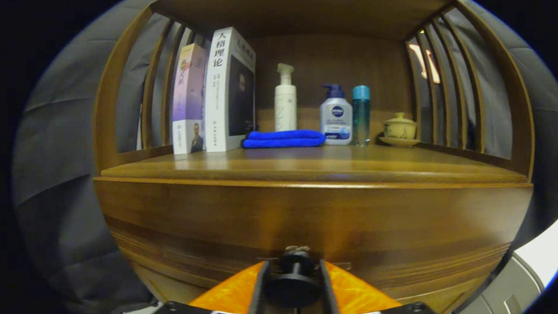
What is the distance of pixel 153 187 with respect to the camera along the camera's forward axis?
15.1 cm

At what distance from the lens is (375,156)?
0.213 metres

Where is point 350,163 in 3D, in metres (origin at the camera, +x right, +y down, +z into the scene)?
(0.061, 0.006, 0.161)

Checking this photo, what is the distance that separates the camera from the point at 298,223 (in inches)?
5.09

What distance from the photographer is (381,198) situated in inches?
4.59

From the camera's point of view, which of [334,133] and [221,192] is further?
[334,133]

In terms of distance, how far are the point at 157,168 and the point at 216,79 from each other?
0.189 metres

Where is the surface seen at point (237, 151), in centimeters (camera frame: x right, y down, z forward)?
(-6.2, -1.1, 28.5)

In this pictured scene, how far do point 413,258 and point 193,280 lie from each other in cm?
22.3

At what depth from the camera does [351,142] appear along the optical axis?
0.380 meters

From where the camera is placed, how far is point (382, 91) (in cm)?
42.6

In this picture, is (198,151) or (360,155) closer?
(360,155)

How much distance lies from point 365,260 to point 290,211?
7.8 centimetres

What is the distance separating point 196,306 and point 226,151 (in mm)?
252

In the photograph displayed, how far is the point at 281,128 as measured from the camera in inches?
14.89

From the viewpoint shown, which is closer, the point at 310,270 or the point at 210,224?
the point at 310,270

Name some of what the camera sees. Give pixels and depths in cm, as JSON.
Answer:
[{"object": "lidded teacup", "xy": [400, 127], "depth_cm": 33.9}, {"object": "white pump bottle", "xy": [285, 101], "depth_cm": 37.3}, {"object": "white-and-blue pump bottle", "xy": [337, 115], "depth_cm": 35.0}, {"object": "folded blue cloth", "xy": [283, 136], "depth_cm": 32.5}, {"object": "teal bottle", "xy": [360, 112], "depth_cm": 35.8}, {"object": "wooden countertop", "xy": [306, 166], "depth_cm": 15.2}]

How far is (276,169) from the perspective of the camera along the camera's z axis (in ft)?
0.466
